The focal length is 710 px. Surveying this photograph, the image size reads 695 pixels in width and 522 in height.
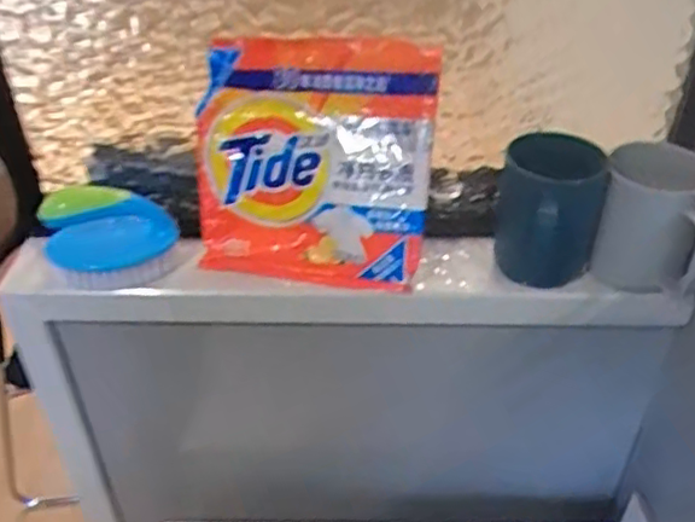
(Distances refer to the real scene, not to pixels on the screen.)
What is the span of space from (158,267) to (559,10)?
37.8 cm

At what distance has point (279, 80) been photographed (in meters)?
0.53

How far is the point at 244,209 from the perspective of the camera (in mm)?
591

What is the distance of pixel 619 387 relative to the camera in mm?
670

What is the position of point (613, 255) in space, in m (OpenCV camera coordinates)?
(0.215, -0.004, 0.577)

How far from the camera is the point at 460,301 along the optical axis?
603 mm

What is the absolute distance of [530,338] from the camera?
2.088ft

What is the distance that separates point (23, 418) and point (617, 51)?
4.278ft

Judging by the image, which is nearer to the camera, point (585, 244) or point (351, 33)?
point (351, 33)

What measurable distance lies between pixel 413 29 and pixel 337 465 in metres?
0.46

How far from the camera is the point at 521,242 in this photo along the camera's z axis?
0.55m

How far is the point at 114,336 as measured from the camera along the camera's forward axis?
621mm

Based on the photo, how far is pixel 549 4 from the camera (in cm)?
52.7

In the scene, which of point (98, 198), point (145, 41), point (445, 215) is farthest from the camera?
point (445, 215)

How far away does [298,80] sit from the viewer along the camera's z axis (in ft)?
1.77

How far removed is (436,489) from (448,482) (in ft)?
0.05

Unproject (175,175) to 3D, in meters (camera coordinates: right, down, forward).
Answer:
(-0.149, -0.074, 0.617)

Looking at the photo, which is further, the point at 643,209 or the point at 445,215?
the point at 445,215

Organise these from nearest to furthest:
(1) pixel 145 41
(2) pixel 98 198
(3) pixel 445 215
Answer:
(1) pixel 145 41 < (2) pixel 98 198 < (3) pixel 445 215

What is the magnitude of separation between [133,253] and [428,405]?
0.32 metres

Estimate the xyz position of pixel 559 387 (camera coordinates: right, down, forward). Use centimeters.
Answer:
(20.3, 12.1, 68.3)

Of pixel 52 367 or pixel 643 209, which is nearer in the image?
pixel 643 209

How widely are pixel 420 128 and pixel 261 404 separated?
30.5 cm
